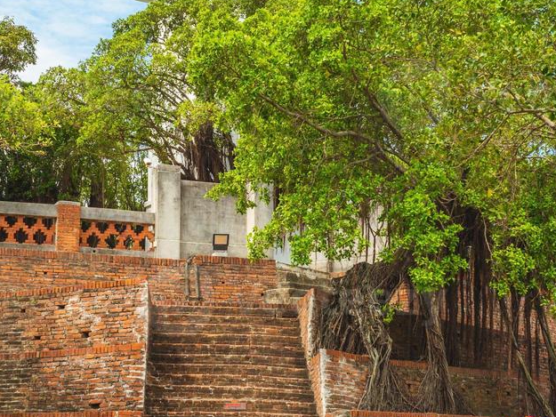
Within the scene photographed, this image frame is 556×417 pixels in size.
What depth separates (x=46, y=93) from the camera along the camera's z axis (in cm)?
2048

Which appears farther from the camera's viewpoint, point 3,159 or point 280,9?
point 3,159

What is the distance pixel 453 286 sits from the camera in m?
15.7

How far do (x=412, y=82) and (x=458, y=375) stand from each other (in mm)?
4669

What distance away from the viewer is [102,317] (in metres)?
13.4

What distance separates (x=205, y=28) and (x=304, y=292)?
6.07 meters

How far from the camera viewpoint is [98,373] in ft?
41.6

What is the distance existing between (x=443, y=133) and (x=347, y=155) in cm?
419

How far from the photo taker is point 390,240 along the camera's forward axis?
575 inches

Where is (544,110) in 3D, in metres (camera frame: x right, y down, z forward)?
(2.19, -0.81, 8.26)

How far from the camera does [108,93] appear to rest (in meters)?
21.3

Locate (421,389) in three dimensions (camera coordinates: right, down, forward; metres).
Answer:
(1.98, 2.50, 14.23)

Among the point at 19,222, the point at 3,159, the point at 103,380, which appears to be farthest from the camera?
the point at 3,159

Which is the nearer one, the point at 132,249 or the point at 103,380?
the point at 103,380

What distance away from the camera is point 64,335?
13556mm

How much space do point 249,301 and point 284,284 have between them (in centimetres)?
85

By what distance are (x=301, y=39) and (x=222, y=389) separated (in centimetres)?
499

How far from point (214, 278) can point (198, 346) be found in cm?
337

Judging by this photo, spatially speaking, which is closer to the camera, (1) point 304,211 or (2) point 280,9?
(1) point 304,211

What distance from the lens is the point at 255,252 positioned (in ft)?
48.7

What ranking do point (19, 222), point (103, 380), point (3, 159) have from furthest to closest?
point (3, 159)
point (19, 222)
point (103, 380)

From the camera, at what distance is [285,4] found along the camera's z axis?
19.8m

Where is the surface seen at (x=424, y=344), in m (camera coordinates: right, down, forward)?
(2.30, 2.13, 16.10)
